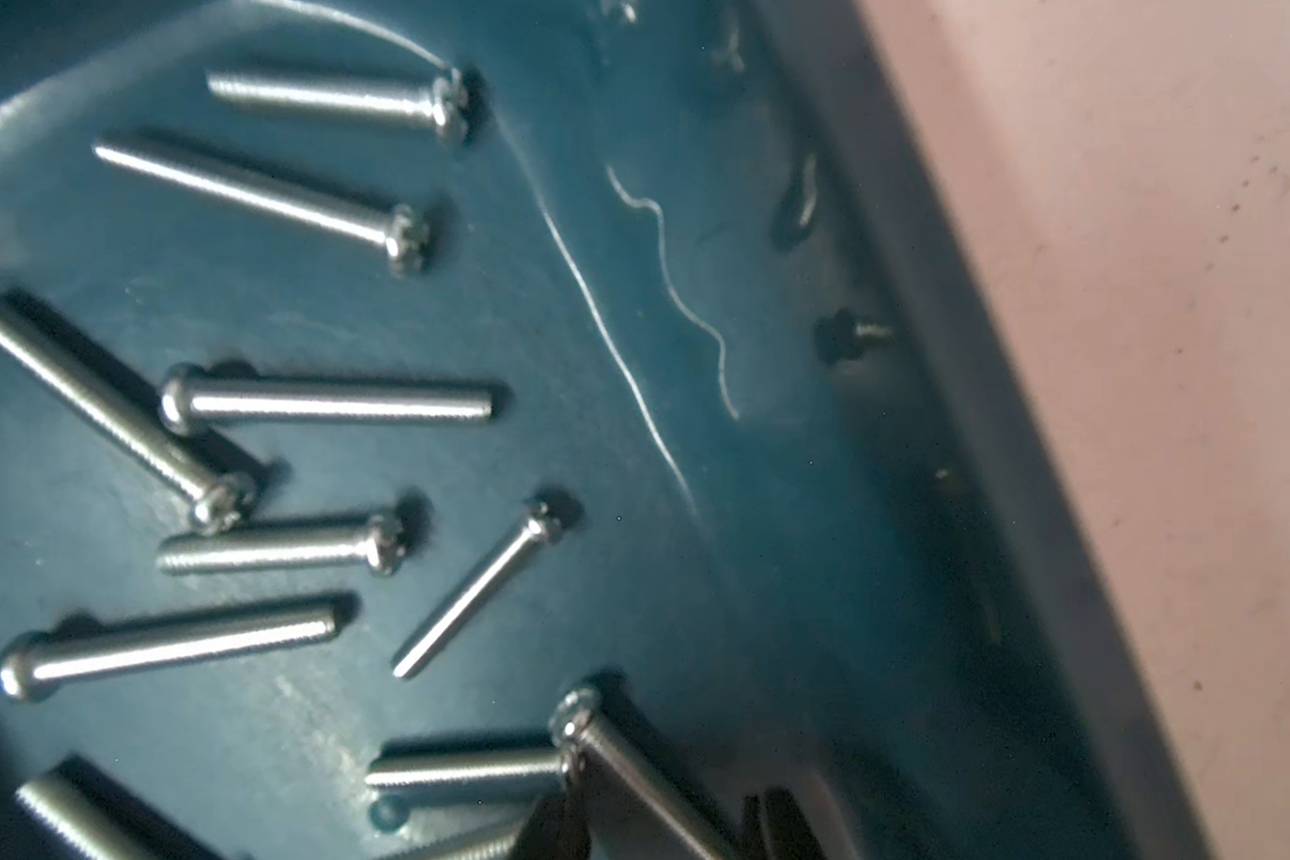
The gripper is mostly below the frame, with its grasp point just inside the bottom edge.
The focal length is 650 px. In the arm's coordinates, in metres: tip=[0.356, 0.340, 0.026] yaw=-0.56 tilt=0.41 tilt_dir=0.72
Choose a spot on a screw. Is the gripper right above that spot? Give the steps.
Screw: at (217, 494)
Going straight down, the gripper lands at: (676, 787)
Offset right in the picture: about -0.066 m
Offset up in the picture: about 0.046 m
Picture right, in the arm's axes = (cos(yaw), sin(yaw)) = (cos(-0.56), sin(-0.56)) = (0.847, -0.531)
Picture up, in the arm's axes = (-sin(yaw), cos(yaw)) = (0.531, 0.847)
Move = offset right * picture right + offset up * picture up = -0.066 * (0.847, -0.531) + 0.046 * (0.531, 0.847) = (-0.031, 0.074) m
Goal = tip + move = (0.356, 0.340) + (-0.031, 0.074) = (0.325, 0.414) m
Distance to move = sqrt((-0.031)^2 + 0.074^2) = 0.080 m
Lined up (within 0.02 m)? 0.080 >= 0.02, so no
